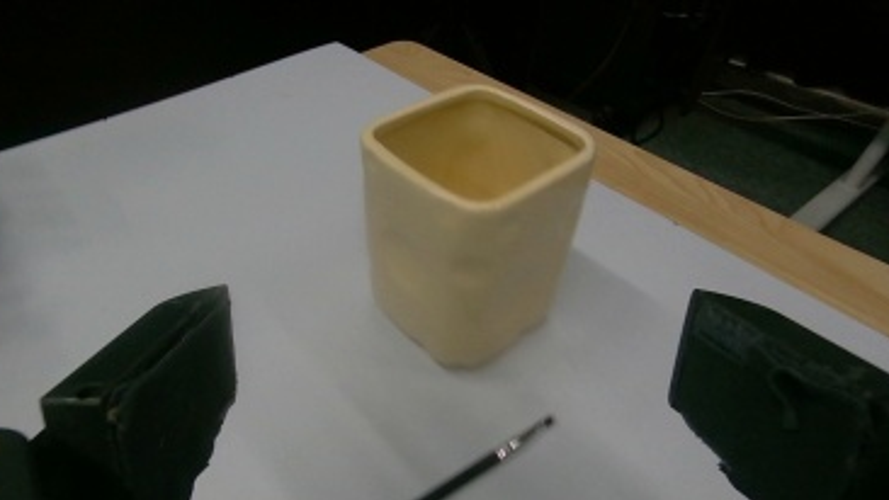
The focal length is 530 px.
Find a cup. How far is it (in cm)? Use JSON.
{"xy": [477, 163], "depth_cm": 28.6}
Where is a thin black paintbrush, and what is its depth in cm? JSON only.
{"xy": [499, 455], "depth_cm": 24.6}
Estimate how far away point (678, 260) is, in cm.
33.4
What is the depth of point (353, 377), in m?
0.277
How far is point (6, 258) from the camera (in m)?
0.342
